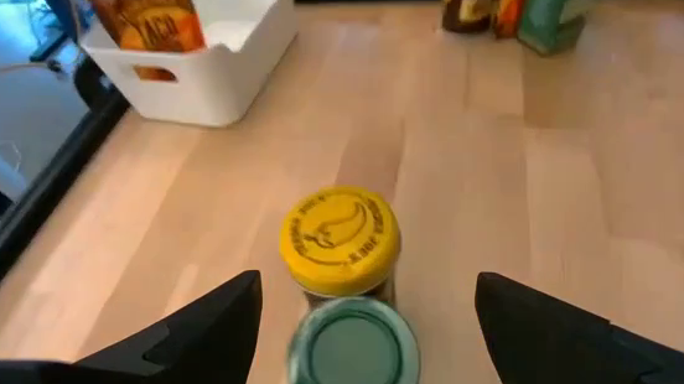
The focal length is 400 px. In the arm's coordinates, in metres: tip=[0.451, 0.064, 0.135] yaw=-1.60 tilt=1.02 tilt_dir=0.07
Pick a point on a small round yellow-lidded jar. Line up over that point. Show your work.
Small round yellow-lidded jar: pixel (338, 239)
Going straight down, the gripper lands at: (367, 338)
Error right in the picture: about -0.008 m
Error up in the picture: about 0.039 m
Picture right, in the arm's axes = (cos(yaw), sin(yaw)) = (cos(-1.60), sin(-1.60)) = (-0.029, -1.000)
Picture up, in the arm's axes = (-sin(yaw), cos(yaw)) = (1.000, -0.029)
Move = error right * picture right + error up * picture up = -0.008 * (-0.029, -1.000) + 0.039 * (1.000, -0.029) = (0.039, 0.007) m
Goal = tip + move = (0.451, 0.064) + (0.039, 0.007) = (0.490, 0.071) m
Length of the move = sqrt(0.039^2 + 0.007^2) = 0.040 m
Lined up before moving (within 0.02 m)? 0.040 >= 0.02, so no
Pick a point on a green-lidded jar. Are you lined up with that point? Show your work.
Green-lidded jar: pixel (353, 357)
Going straight down, the gripper lands at: (367, 338)
Error right in the picture: about -0.005 m
Error up in the picture: about -0.006 m
Picture right, in the arm's axes = (cos(yaw), sin(yaw)) = (cos(-1.60), sin(-1.60)) = (-0.029, -1.000)
Picture up, in the arm's axes = (-sin(yaw), cos(yaw)) = (1.000, -0.029)
Move = error right * picture right + error up * picture up = -0.005 * (-0.029, -1.000) + (-0.006) * (1.000, -0.029) = (-0.006, 0.005) m
Goal = tip + move = (0.451, 0.064) + (-0.006, 0.005) = (0.445, 0.069) m
Length of the move = sqrt((-0.006)^2 + 0.005^2) = 0.008 m
Lined up (within 0.02 m)? 0.008 < 0.02, so yes
